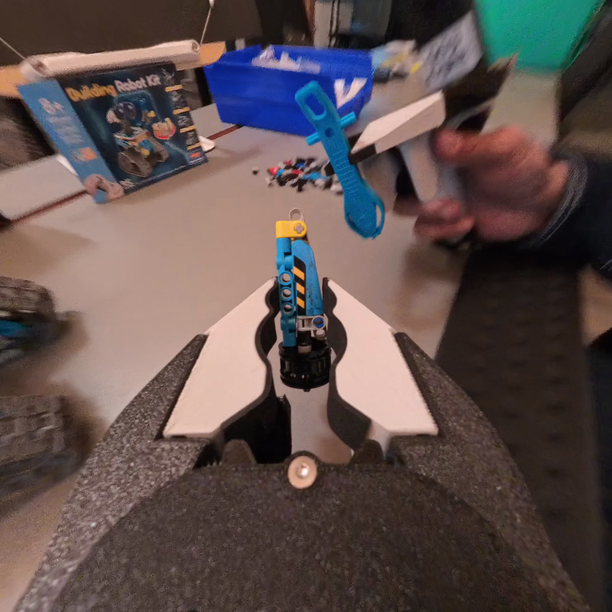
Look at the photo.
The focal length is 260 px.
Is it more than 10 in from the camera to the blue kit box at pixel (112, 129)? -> yes
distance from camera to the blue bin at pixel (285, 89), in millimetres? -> 465 mm
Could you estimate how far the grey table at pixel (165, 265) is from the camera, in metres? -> 0.280 m
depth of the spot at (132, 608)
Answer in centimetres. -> 3.7 cm
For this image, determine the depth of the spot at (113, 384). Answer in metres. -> 0.196 m
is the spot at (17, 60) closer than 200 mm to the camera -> no
